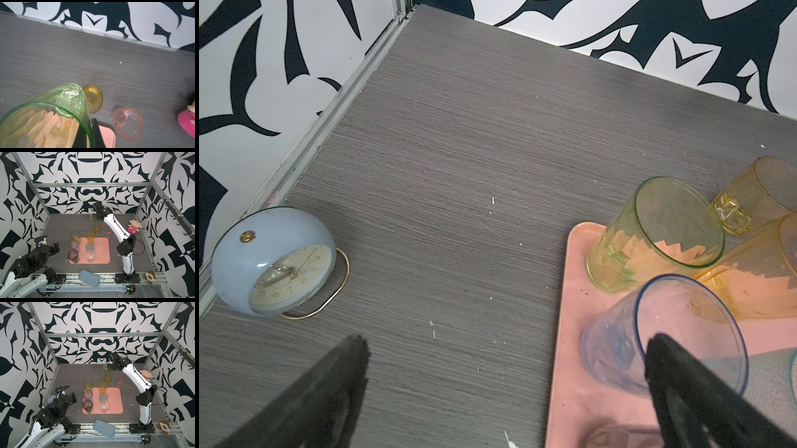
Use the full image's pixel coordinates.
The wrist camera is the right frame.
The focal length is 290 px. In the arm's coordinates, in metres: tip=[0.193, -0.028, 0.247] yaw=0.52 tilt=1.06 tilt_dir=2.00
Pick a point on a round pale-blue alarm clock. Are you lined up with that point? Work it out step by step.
Round pale-blue alarm clock: pixel (276, 271)
Where the gripper would land, going straight down: (461, 383)
Gap right in the image: about -0.167 m
Gap up in the image: about 0.075 m
Image right, in the arm's axes = (cos(yaw), sin(yaw)) = (cos(0.52), sin(0.52)) = (0.868, 0.497)
Image up, in the arm's axes = (-sin(yaw), cos(yaw)) = (-0.497, 0.868)
Move = gap right * image right + gap up * image up = -0.167 * (0.868, 0.497) + 0.075 * (-0.497, 0.868) = (-0.182, -0.018) m
Goal = tip + move = (0.193, -0.028) + (-0.182, -0.018) = (0.011, -0.046) m
Distance to move = sqrt((-0.182)^2 + (-0.018)^2) = 0.183 m
Lined up (within 0.02 m)? 0.183 >= 0.02, so no
